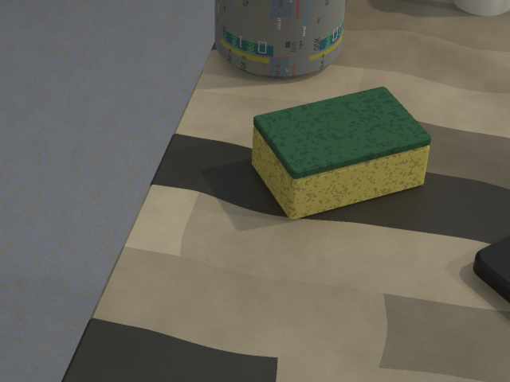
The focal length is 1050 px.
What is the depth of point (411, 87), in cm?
70.4
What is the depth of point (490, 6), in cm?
77.6
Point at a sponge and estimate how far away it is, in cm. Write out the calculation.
Pixel: (339, 151)
Endpoints: (257, 171), (426, 132)
Apparent span = sqrt((426 - 257)^2 + (171 - 132)^2) = 173 px
Real span: about 10.1 cm
Depth = focal length * real span / apparent span = 1050 * 10.1 / 173 = 61.3 cm
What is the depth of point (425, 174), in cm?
63.3
